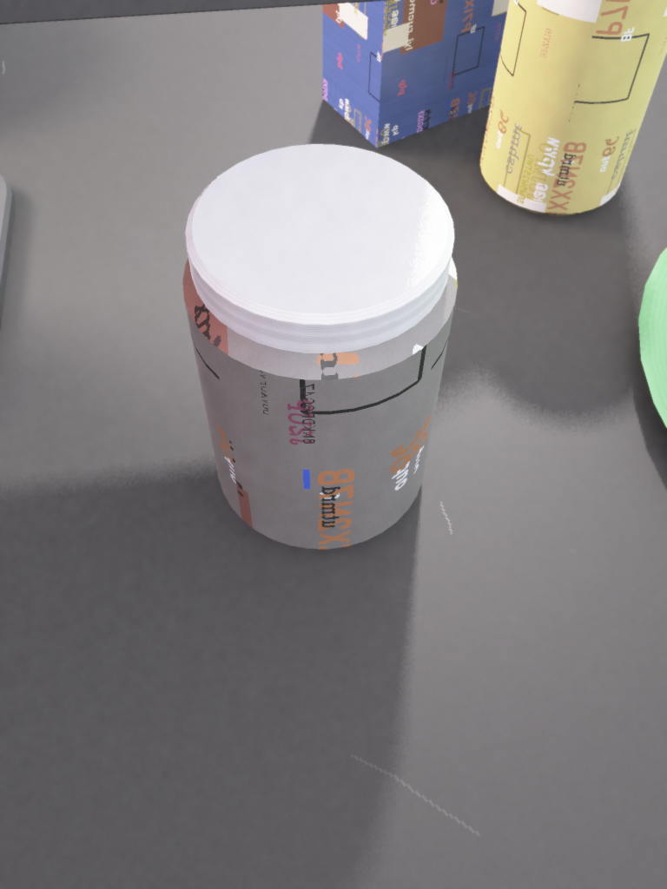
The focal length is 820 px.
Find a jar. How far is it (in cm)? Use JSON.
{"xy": [320, 337], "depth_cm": 21.1}
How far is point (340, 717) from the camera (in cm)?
26.9
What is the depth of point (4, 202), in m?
0.403
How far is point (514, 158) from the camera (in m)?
0.395
